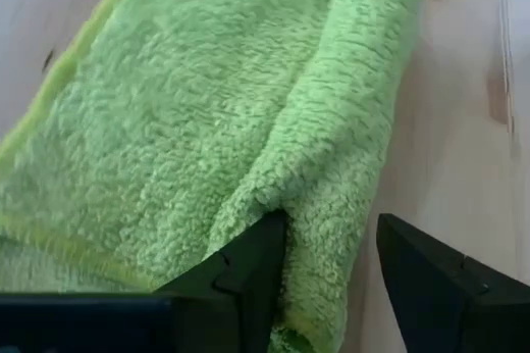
measured depth of the green towel at pixel (208, 118) (inches): 5
the green towel at pixel (208, 118) lateral displacement from the jaws (inches): 2 to the left
Cam view up-or-down from the gripper axis for the green towel at pixel (208, 118): up
